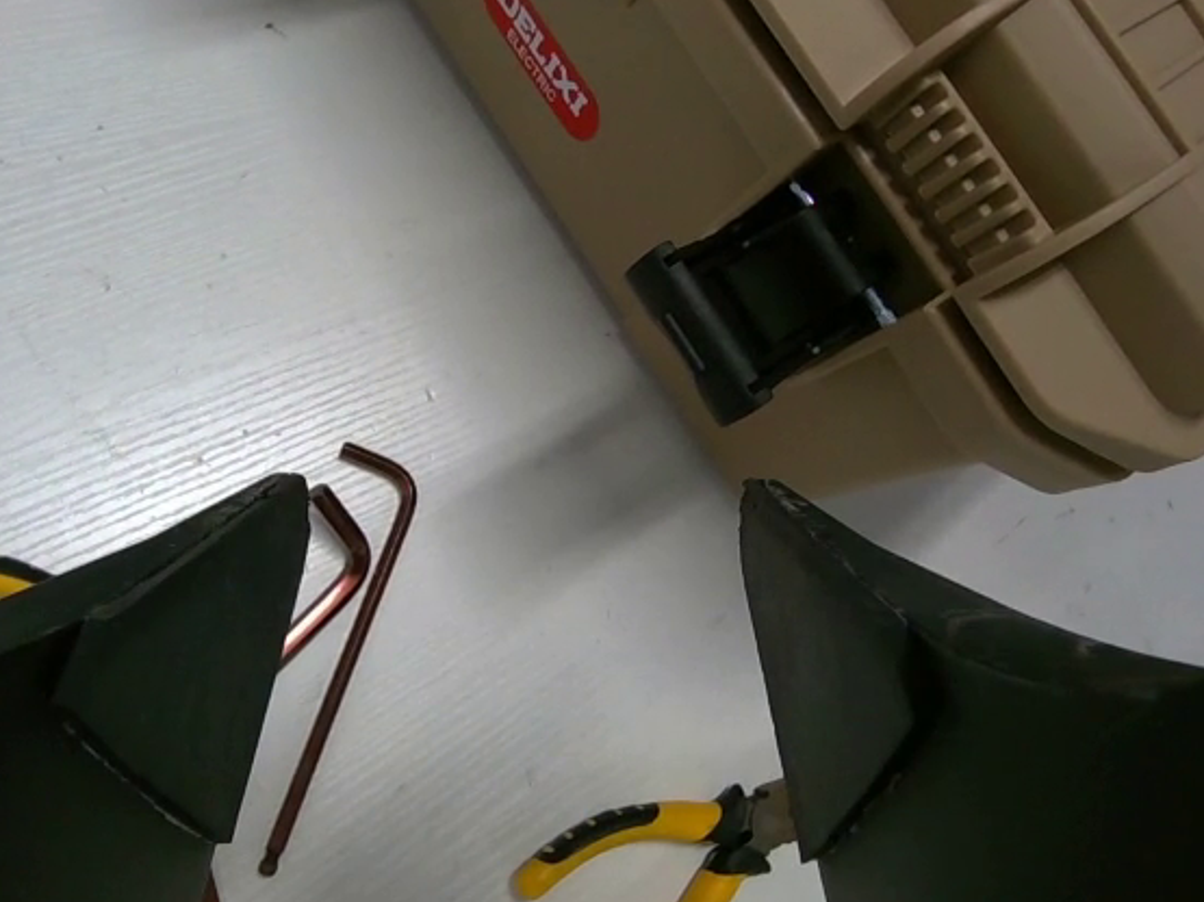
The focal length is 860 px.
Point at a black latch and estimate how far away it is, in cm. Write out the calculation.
Location: (766, 295)
Edges: (677, 346), (850, 238)
Size in pixels = √((850 − 677)² + (346 − 238)²) = 204 px
True size ≈ 5.4 cm
Depth = focal length × true size / size in pixels = 860 × 5.4 / 204 = 22.8 cm
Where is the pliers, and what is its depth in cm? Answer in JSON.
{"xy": [747, 825], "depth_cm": 33.2}
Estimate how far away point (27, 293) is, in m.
0.301
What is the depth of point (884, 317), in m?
0.224
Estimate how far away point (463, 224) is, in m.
0.377
